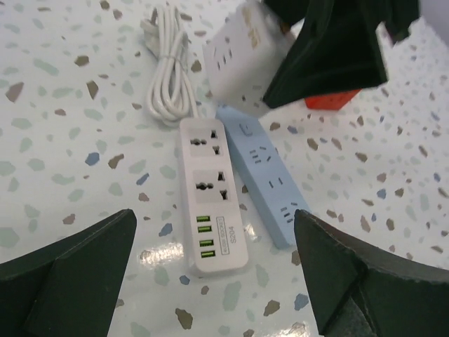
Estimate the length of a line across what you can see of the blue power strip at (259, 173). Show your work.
True size ~ 4.8 cm
Endpoints: (244, 182), (282, 162)
Size in pixels = sqrt((282 - 244)**2 + (182 - 162)**2) = 43 px
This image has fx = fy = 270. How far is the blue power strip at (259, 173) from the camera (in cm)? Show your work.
Distance = focal length * true size / size in pixels = 270 * 4.8 / 43 = 30.1 cm
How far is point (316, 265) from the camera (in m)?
0.113
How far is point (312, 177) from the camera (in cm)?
34.4
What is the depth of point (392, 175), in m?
0.386
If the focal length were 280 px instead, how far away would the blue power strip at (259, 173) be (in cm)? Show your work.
Distance = focal length * true size / size in pixels = 280 * 4.8 / 43 = 31.3 cm
